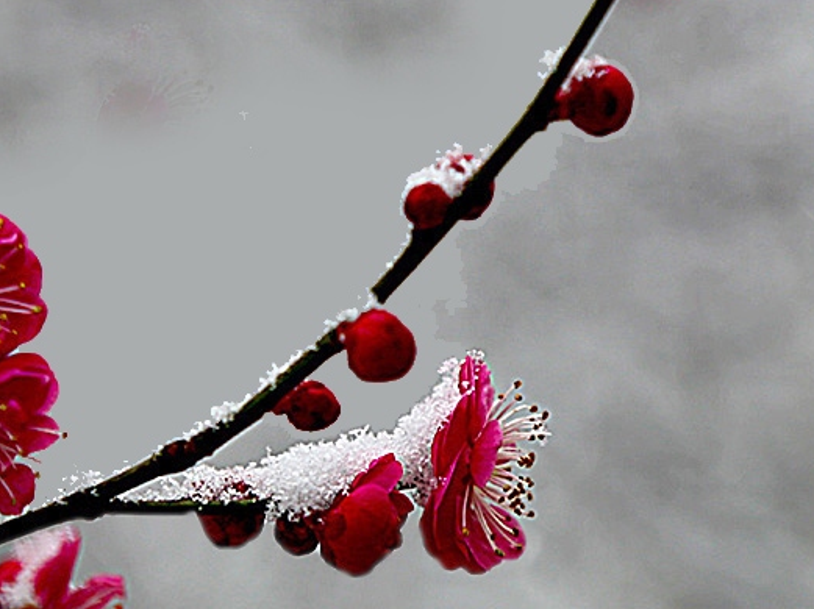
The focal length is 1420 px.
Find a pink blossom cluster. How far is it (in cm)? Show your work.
Position in the image: (394, 480)
Opposite edges: (203, 522), (533, 455)
Apparent span = sqrt((533 - 203)^2 + (522 - 455)^2) = 337 px
Real span ≈ 4.2 cm
Depth = focal length * real span / apparent span = 1420 * 4.2 / 337 = 17.7 cm
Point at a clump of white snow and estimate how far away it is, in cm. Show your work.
Position in the image: (322, 461)
Opposite edges: (139, 498), (458, 398)
Apparent span = sqrt((458 - 139)^2 + (498 - 398)^2) = 334 px
Real span ≈ 4.1 cm
Depth = focal length * real span / apparent span = 1420 * 4.1 / 334 = 17.4 cm
